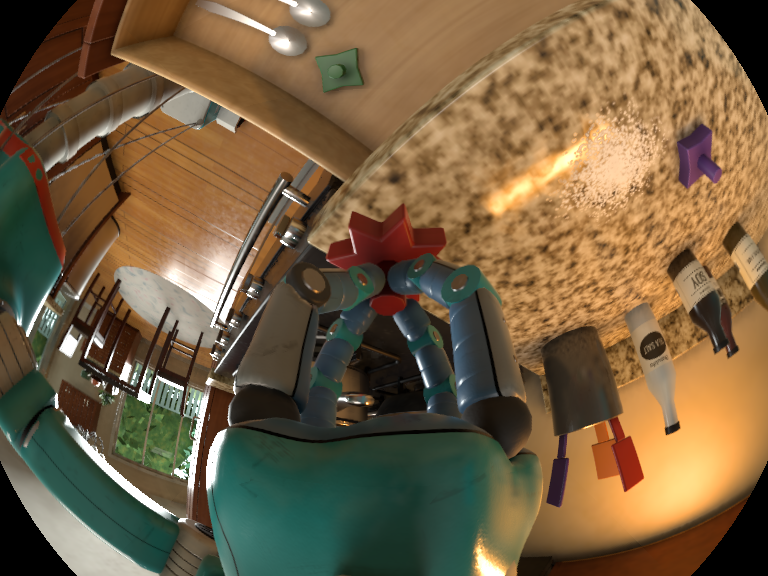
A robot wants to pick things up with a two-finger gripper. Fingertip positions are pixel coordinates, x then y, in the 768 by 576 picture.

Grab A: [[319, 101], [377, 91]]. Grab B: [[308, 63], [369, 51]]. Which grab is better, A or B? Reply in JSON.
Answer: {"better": "B", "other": "misses"}

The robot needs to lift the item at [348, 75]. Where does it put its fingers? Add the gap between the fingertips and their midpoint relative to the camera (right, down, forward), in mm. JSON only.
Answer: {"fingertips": [[314, 69], [364, 62]], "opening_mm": 61, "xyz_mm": [-53, -263, 215]}

